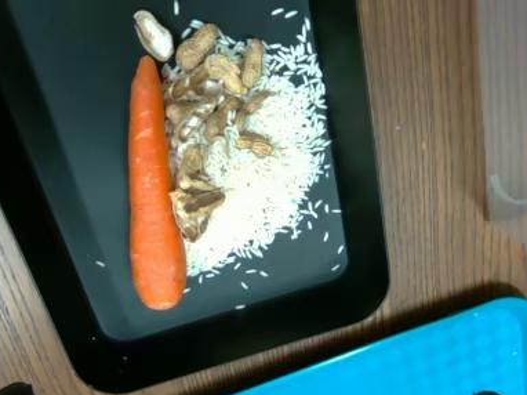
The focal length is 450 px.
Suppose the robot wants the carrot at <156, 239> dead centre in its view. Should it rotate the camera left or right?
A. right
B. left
B.
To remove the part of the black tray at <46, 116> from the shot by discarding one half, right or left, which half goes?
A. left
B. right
A.
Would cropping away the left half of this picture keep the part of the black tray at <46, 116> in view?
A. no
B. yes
A.
